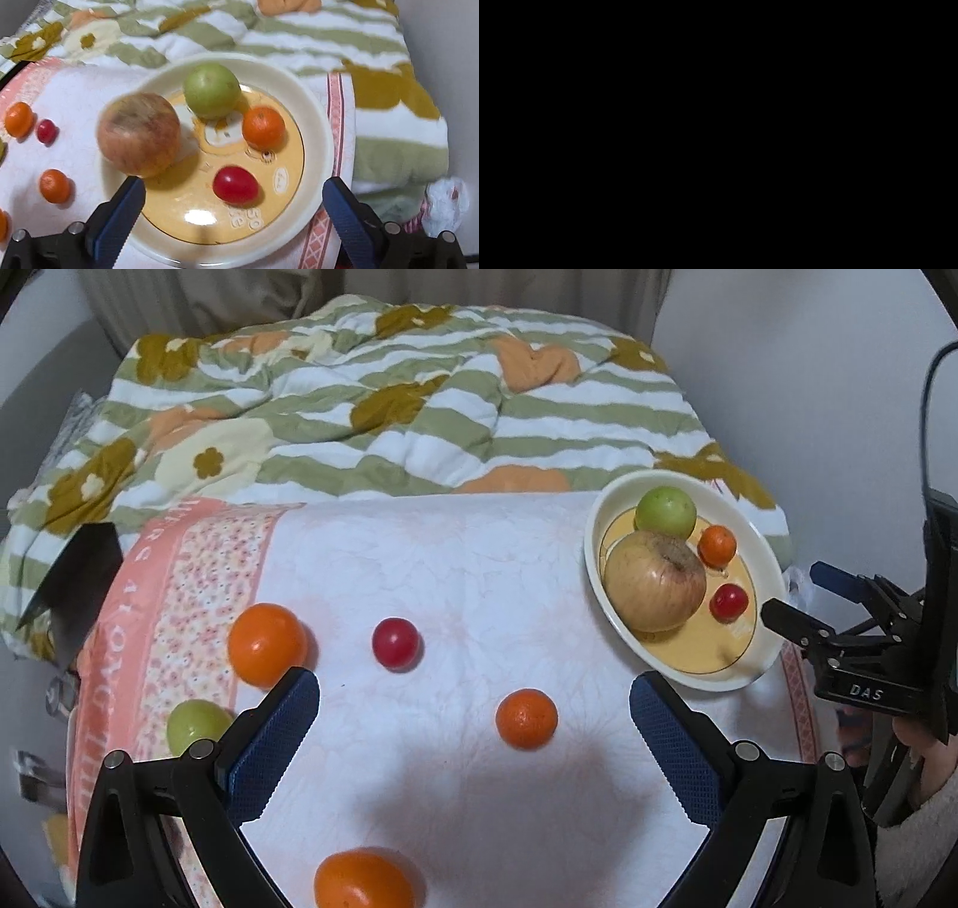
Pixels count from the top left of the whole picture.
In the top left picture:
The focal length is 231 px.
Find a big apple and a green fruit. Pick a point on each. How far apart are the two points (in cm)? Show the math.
Big apple: pixel (140, 139), depth ≈ 14.9 cm
Green fruit: pixel (212, 90), depth ≈ 19.2 cm
Difference across the image ≈ 6.0 cm
Depth difference = 19.2 - 14.9 = 4.3 cm
Distance = √(difference across the image² + depth difference²) = √(6.0² + 4.3²) = 7.4 cm
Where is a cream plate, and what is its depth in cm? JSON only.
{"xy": [316, 124], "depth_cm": 18.1}
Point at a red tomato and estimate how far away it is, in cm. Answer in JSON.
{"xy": [234, 186], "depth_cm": 15.8}
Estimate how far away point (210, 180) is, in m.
0.19
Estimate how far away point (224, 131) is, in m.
0.21
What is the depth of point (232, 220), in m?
0.17
